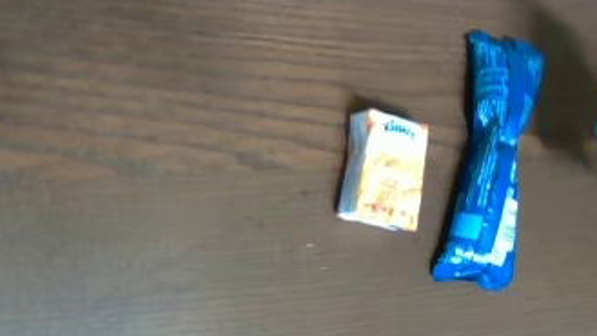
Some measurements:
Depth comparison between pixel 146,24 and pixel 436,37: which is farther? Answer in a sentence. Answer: Of pixel 146,24 and pixel 436,37, the more distant from the viewpoint is pixel 436,37.
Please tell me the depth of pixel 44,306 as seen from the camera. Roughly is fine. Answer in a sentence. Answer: Seen from the camera, pixel 44,306 lies at a depth of 32 cm.
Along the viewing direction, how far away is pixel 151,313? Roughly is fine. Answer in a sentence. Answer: Measured from the camera, pixel 151,313 is 35 cm away.
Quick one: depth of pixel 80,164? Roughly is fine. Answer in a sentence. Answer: In camera coordinates, pixel 80,164 has a depth of 35 cm.
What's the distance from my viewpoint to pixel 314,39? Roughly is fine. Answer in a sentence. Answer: Pixel 314,39 sits 43 cm from the camera.
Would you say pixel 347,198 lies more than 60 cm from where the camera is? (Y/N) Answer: N
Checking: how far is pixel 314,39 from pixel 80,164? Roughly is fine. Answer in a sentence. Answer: The direct distance between pixel 314,39 and pixel 80,164 works out to 19 cm.
